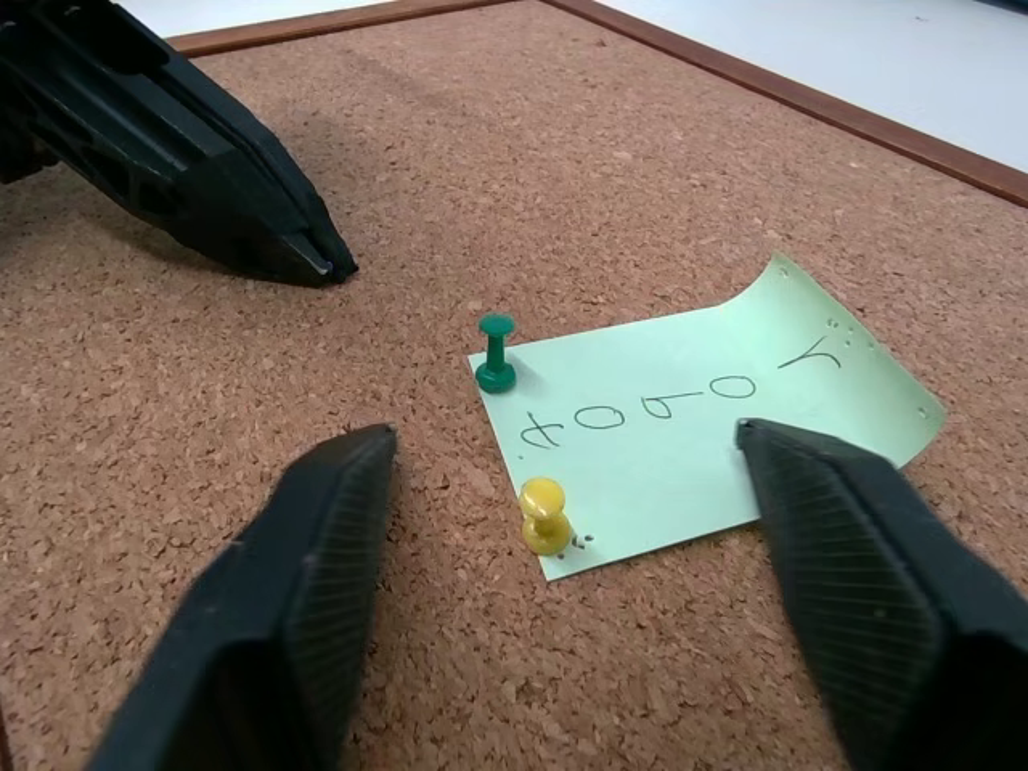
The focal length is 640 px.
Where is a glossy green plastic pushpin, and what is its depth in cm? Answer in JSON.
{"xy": [493, 376], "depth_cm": 12.1}
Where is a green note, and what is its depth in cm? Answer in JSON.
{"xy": [622, 413], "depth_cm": 11.9}
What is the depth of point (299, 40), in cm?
24.9
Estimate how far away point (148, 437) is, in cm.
11.0
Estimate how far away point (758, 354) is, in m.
0.132
